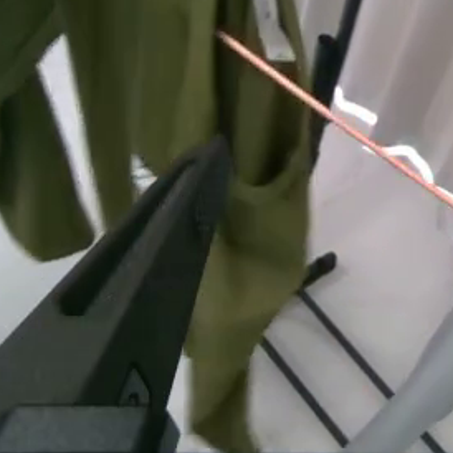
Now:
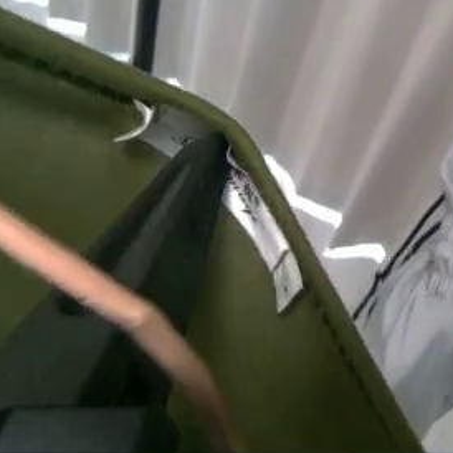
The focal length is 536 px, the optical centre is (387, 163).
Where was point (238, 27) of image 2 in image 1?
[399, 23]
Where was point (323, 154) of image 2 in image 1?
out of view
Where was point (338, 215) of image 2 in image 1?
out of view
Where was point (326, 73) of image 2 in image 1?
out of view
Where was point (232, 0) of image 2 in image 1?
out of view
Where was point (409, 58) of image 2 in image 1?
out of view
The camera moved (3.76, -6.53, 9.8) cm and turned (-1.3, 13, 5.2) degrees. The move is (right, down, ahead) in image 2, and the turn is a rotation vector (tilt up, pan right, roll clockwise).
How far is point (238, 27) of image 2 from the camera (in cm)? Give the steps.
Same point in image 1: (399, 23)
Lens distortion: small
Corrected for the turn = (399, 23) rotated by (1.3, -13, -5.2) degrees = (262, 11)
Parallax in x = 262 − 238 = 24 px
Pixels from centre = 262 − 387 = -125 px
Depth = (focal length × move right − pixels from centre × move ahead) ÷ parallax = (536 × 3.76 − (-125) × 9.8) ÷ 24 = (2015.36 − (-1225)) ÷ 24 = 3240.36 ÷ 24 = 135.0 cm
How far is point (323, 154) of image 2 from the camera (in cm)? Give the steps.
Same point in image 1: out of view, so can't triangulate
Depth by eye ≈ 142.0 cm
